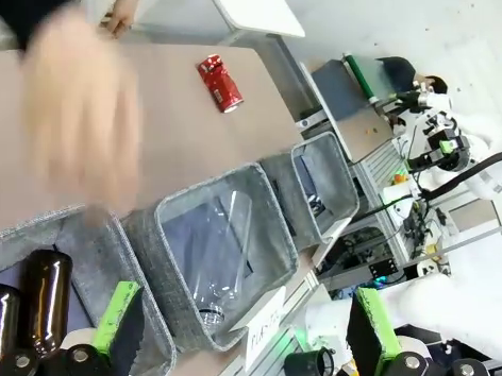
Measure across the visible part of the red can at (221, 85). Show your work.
True size ≈ 13.0 cm
Opposite edges: (206, 58), (234, 109)
Size in the image = √((234 - 206)² + (109 - 58)²) = 58 px
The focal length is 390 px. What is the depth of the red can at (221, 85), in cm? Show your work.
Distance from the camera = focal length × true size / size in the image = 390 × 13.0 / 58 = 87.4 cm
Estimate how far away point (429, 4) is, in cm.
272.3
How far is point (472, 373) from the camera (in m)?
0.08
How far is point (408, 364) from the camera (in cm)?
9.1
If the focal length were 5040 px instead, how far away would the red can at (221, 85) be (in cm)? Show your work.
Distance from the camera = focal length × true size / size in the image = 5040 × 13.0 / 58 = 1129.7 cm
